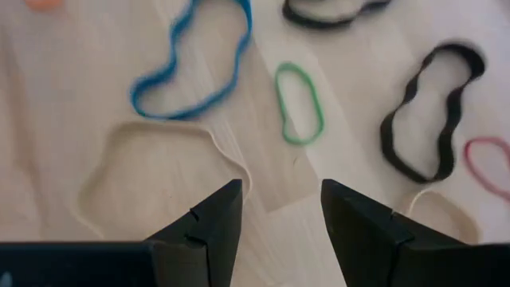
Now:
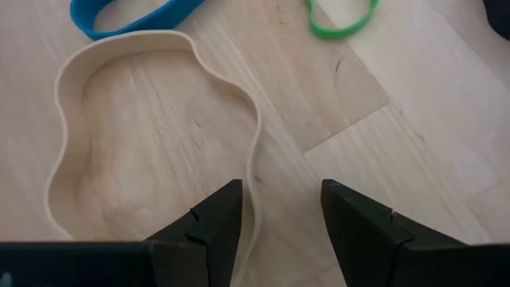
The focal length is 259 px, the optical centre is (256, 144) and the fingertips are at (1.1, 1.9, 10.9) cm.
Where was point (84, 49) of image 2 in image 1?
[132, 120]
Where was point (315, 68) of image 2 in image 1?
[281, 160]
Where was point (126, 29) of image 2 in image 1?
[166, 115]
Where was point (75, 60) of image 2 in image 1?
[123, 125]
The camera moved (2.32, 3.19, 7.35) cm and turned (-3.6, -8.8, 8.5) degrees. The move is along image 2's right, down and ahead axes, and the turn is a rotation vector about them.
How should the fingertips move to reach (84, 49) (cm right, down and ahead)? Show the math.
Match in image 1: (132, 120)
Lens distortion: small
Corrected for the turn = (132, 120) rotated by (3.6, 8.8, -8.5) degrees = (174, 120)
Disparity in x = 174 - 84 = 90 px
Pixels from centre = 174 - 256 = -82 px
Depth = (focal length × move right - pixels from centre × move ahead) / disparity = (259 × 2.32 - (-82) × 7.35) / 90 = (600.88 - (-602.7)) / 90 = 1203.58 / 90 = 13.4 cm
Right of the camera ≈ -9.1 cm
Down from the camera ≈ -5.0 cm
Offset = (right, down, depth) - fingertips = (-9.1, -5.0, 13.4) - (1.1, 1.9, 10.9) = (-10.2, -6.9, 2.5) cm
Between the fingers? no
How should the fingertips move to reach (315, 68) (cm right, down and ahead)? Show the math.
Match in image 1: (281, 160)
Lens distortion: small
Corrected for the turn = (281, 160) rotated by (3.6, 8.8, -8.5) degrees = (323, 137)
Disparity in y = 137 - 68 = 69 px
Pixels from centre = 137 - 144 = -7 px
Depth = (focal length × move down - pixels from centre × move ahead) / disparity = (259 × 3.19 - (-7) × 7.35) / 69 = (826.21 - (-51.45)) / 69 = 877.66 / 69 = 12.7 cm
Right of the camera = (x - centre x) × depth / focal length = (315 - 256) × 12.7 / 259 = 2.9 cm
Down from the camera = (y - centre y) × depth / focal length = (68 - 144) × 12.7 / 259 = -3.7 cm
Offset = (right, down, depth) - fingertips = (2.9, -3.7, 12.7) - (1.1, 1.9, 10.9) = (1.8, -5.6, 1.8) cm
Between the fingers? no
